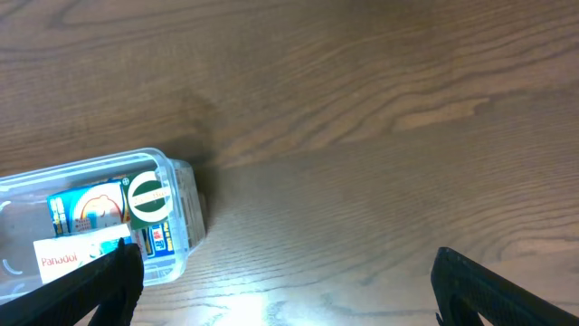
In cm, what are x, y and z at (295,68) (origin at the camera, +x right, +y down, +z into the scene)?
(1.1, -11.9, 37.4)

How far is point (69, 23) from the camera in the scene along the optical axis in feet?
1.320

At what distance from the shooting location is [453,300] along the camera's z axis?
8.4cm

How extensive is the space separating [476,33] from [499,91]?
0.247 ft

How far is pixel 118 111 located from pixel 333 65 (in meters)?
0.292

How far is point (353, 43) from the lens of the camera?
1.207 ft

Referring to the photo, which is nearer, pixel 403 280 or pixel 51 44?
pixel 403 280

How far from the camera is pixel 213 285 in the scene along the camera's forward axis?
0.379 metres

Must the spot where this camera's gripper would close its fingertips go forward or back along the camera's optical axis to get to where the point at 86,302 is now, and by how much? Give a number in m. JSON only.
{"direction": "back", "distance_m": 0.025}

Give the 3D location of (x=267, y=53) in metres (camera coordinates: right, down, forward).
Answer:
(-0.025, -0.139, 0.378)

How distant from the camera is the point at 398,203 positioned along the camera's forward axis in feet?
1.183

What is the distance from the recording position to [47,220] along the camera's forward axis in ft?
1.310

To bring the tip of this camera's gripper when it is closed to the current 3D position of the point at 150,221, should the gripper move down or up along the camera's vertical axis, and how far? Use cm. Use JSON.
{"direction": "down", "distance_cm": 3.1}

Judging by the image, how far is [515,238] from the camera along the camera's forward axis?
34.8cm

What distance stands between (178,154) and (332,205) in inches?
8.29

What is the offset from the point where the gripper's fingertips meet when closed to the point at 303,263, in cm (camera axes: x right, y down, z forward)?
(2.1, 9.4, 27.5)

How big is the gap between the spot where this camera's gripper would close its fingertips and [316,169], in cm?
27.9

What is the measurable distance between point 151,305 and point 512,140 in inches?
19.74

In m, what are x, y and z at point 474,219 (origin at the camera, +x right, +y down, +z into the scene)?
(0.227, 0.070, 0.352)

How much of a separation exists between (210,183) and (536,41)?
0.435 m

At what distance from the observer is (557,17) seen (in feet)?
1.139

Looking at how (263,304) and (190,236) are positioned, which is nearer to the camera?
(190,236)

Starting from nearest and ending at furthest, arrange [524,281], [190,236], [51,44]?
[190,236] < [524,281] < [51,44]

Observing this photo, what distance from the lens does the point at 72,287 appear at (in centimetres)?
6.6

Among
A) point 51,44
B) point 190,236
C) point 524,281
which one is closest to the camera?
point 190,236

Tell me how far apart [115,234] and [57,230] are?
0.087 metres

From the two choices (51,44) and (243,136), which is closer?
(243,136)
